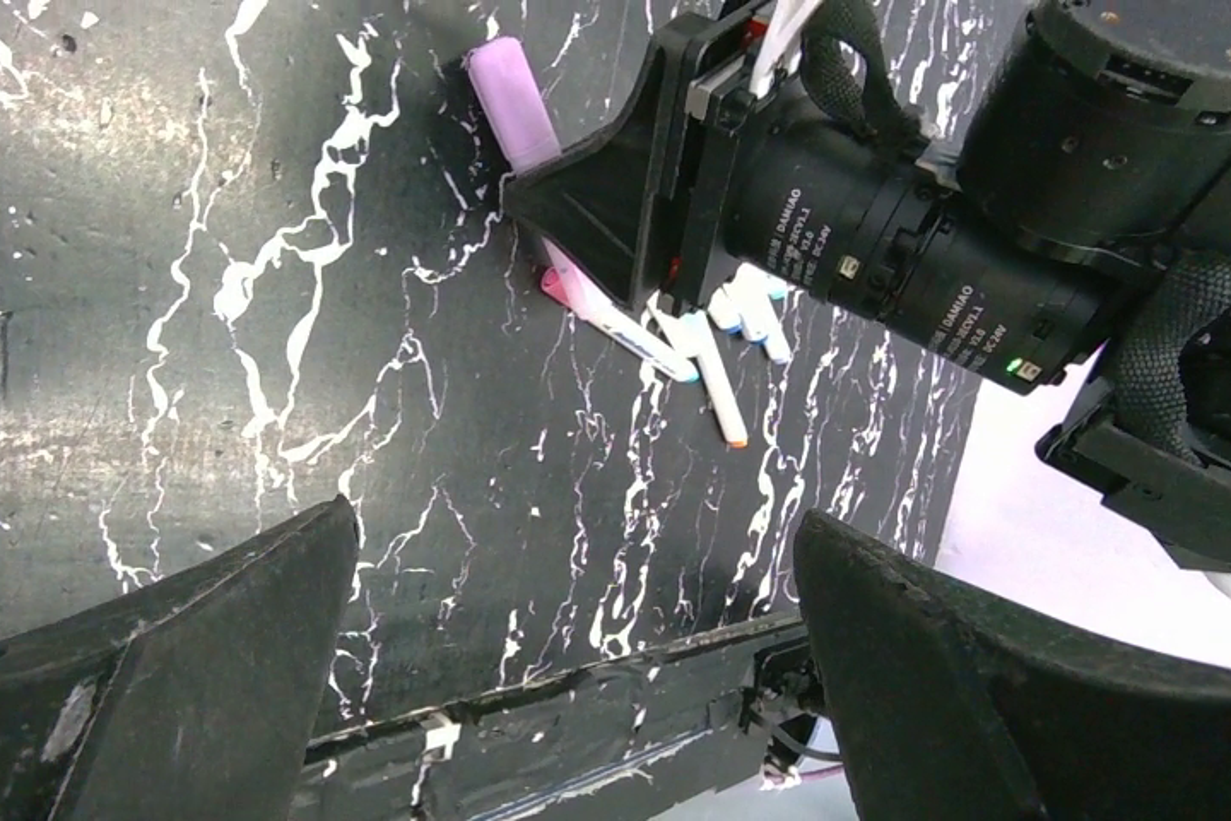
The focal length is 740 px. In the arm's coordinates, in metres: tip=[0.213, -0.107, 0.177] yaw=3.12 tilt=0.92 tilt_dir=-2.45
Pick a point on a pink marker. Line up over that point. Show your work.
Pink marker: at (500, 72)
Where the gripper would land: (253, 364)
Error right in the image: about 0.098 m
Error up in the image: about 0.100 m
Image right, in the arm's axes = (cos(yaw), sin(yaw)) = (cos(3.12), sin(3.12)) = (-1.000, 0.022)
Image up, in the arm's axes = (-sin(yaw), cos(yaw)) = (-0.022, -1.000)
Move = error right * image right + error up * image up = 0.098 * (-1.000, 0.022) + 0.100 * (-0.022, -1.000) = (-0.100, -0.098) m
Goal = tip + move = (0.213, -0.107) + (-0.100, -0.098) = (0.113, -0.205) m
Length of the move = sqrt((-0.100)^2 + (-0.098)^2) = 0.140 m
Lined up before moving (within 0.02 m)? 0.140 >= 0.02, so no
